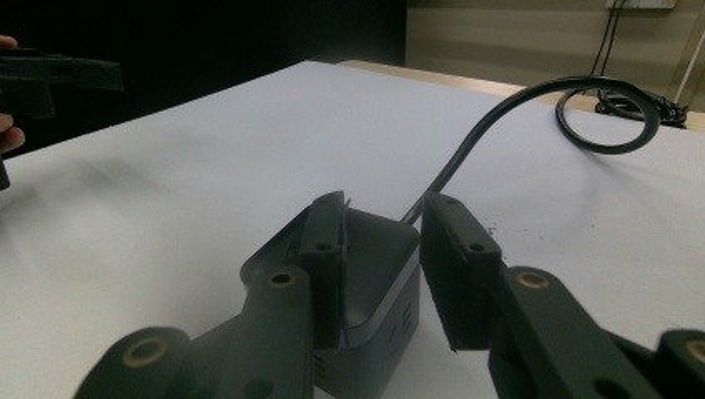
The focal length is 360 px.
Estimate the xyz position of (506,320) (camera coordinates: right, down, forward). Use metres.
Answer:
(0.027, 0.021, 0.063)

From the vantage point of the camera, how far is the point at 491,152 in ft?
1.04

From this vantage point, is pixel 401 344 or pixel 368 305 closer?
pixel 368 305

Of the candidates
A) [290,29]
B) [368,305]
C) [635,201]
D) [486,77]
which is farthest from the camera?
[486,77]

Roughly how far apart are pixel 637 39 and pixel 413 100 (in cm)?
117.5

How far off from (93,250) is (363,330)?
23.2cm

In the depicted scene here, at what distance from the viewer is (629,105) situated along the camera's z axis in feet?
1.22

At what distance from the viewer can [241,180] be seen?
0.32 meters

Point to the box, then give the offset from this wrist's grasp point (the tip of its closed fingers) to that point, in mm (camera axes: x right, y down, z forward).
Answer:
(376, 275), offset (0, 22, 23)

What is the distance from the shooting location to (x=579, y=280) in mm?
196

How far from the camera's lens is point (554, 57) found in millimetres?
1283

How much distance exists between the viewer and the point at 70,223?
28.8 cm

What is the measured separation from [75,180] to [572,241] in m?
0.42

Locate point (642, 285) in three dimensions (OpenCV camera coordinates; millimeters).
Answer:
(153, 45, 189)

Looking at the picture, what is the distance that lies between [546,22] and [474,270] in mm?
1492

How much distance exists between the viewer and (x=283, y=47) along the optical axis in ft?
3.29

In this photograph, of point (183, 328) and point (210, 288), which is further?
point (210, 288)

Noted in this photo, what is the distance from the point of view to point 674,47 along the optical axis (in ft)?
3.64
